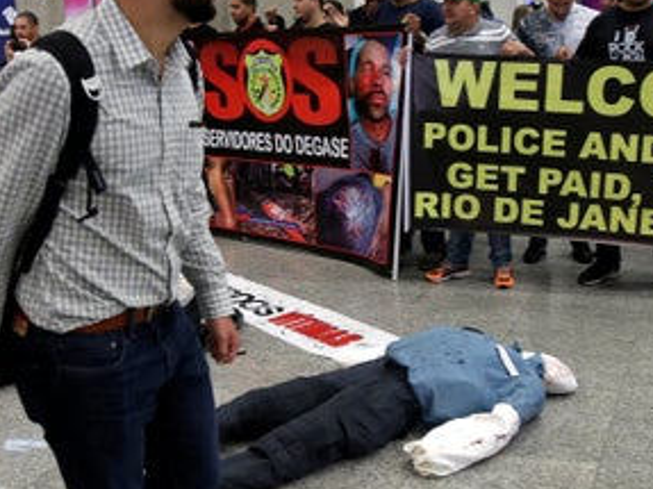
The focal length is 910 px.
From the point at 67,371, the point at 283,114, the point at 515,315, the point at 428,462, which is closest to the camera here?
the point at 67,371

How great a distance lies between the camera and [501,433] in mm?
3238

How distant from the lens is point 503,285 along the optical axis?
5.58 meters

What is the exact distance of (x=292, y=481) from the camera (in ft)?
10.4

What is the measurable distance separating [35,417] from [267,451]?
1406 mm

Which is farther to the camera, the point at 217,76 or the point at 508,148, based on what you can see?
the point at 217,76

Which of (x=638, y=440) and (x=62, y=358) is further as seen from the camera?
(x=638, y=440)

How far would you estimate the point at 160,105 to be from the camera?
183cm

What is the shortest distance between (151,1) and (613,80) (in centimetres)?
396

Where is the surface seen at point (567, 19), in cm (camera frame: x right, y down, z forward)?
(167, -155, 618)

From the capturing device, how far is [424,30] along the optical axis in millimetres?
6731

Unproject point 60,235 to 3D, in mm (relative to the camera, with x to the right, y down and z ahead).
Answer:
(-479, -12, 1776)

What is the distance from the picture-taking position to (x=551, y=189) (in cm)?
543

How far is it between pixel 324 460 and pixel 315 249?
3.48 m

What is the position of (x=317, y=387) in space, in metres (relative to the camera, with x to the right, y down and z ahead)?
(-0.03, 0.56, 3.54)

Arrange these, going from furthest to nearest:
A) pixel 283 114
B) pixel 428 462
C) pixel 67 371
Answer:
pixel 283 114 > pixel 428 462 > pixel 67 371

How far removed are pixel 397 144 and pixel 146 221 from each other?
415 cm

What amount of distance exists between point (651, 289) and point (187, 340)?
4177 millimetres

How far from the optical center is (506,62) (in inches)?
213

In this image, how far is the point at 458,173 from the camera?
18.6 feet

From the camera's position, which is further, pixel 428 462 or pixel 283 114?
pixel 283 114

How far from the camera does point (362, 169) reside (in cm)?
613

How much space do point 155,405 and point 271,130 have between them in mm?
4834
